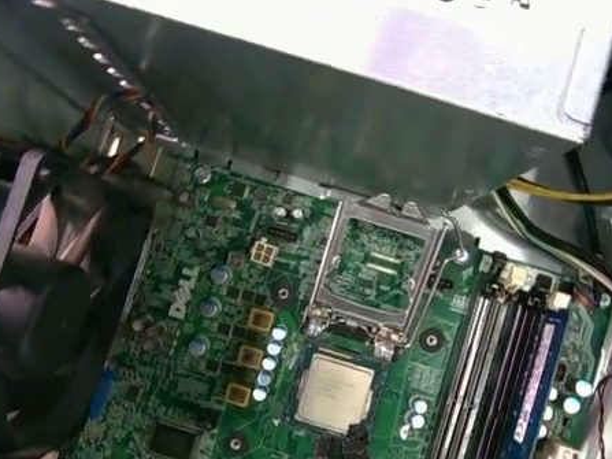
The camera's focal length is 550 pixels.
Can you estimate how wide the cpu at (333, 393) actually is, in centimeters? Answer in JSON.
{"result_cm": 3.4}
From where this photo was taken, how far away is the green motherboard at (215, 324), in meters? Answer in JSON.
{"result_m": 0.263}
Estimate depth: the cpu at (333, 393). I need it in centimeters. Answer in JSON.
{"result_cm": 25.4}
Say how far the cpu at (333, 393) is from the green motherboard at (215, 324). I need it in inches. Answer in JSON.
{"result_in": 2.6}
